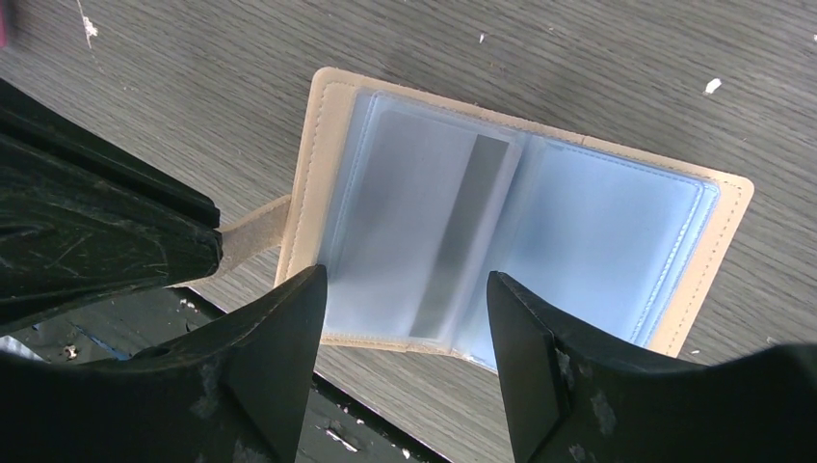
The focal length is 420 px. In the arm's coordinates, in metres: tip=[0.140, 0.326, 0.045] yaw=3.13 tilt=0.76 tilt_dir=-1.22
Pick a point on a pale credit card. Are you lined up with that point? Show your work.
Pale credit card: at (405, 207)
Going straight down, the gripper lands at: (409, 274)
Offset right in the picture ~ 0.000 m
Offset up in the picture ~ 0.026 m
Picture right, in the arm's axes = (cos(yaw), sin(yaw)) = (cos(3.13), sin(3.13)) = (-1.000, 0.012)
Picture up, in the arm's axes = (-sin(yaw), cos(yaw)) = (-0.012, -1.000)
Move = offset right * picture right + offset up * picture up = 0.000 * (-1.000, 0.012) + 0.026 * (-0.012, -1.000) = (0.000, -0.026) m
Goal = tip + move = (0.140, 0.326) + (0.000, -0.026) = (0.140, 0.300) m
Length of the move = sqrt(0.000**2 + (-0.026)**2) = 0.026 m
Lined up (within 0.02 m)? 0.026 >= 0.02, so no
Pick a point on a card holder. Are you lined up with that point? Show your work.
Card holder: at (540, 227)
Going straight down, the gripper lands at: (409, 274)
Offset right in the picture ~ 0.046 m
Offset up in the picture ~ 0.019 m
Picture right, in the arm's axes = (cos(yaw), sin(yaw)) = (cos(3.13), sin(3.13)) = (-1.000, 0.012)
Picture up, in the arm's axes = (-sin(yaw), cos(yaw)) = (-0.012, -1.000)
Move = offset right * picture right + offset up * picture up = 0.046 * (-1.000, 0.012) + 0.019 * (-0.012, -1.000) = (-0.046, -0.018) m
Goal = tip + move = (0.140, 0.326) + (-0.046, -0.018) = (0.094, 0.308) m
Length of the move = sqrt((-0.046)**2 + (-0.018)**2) = 0.049 m
Lined up (within 0.02 m)? 0.049 >= 0.02, so no
